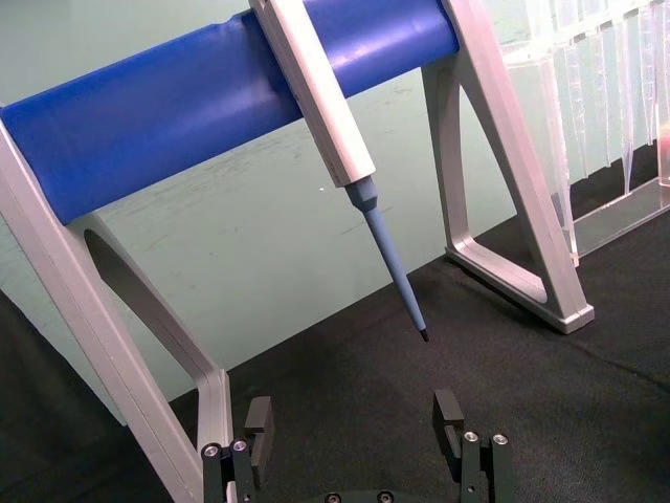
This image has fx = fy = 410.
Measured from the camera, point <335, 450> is 28.1 cm away.
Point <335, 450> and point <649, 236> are 31.5 cm apart.
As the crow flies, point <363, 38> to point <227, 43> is 7.9 cm.
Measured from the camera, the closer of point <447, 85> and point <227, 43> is point <227, 43>.
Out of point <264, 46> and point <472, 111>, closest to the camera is point <264, 46>.
